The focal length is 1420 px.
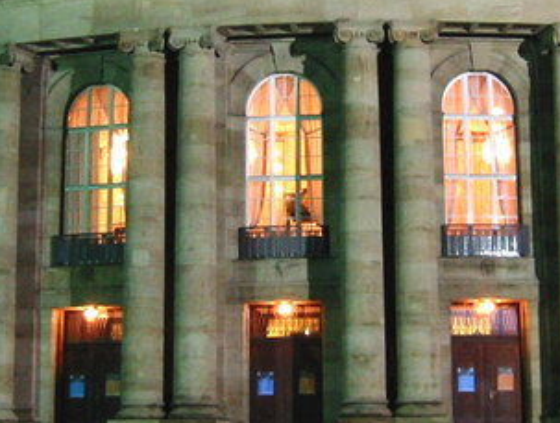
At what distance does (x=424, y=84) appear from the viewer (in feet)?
109

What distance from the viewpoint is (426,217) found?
3272cm

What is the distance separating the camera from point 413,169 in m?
32.7

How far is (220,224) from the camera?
113 ft

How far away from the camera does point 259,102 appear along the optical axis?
35.4 metres

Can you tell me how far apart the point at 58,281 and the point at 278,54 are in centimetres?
791

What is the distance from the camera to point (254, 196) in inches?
1383

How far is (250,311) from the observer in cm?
3479

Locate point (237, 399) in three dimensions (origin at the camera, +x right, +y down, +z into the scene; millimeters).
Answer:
(-1017, 4517, 34330)

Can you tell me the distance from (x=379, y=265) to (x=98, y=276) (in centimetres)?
729

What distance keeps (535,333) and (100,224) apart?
11142 millimetres

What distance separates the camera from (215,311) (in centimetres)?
3349

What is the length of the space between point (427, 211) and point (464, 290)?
8.24 ft

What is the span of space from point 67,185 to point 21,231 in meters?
1.67

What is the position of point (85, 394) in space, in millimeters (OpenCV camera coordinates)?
(-4845, 4564, 35822)

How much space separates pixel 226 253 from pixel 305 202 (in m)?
2.34

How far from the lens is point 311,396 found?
113 feet

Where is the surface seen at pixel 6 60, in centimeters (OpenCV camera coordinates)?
(-683, -379, 3546)
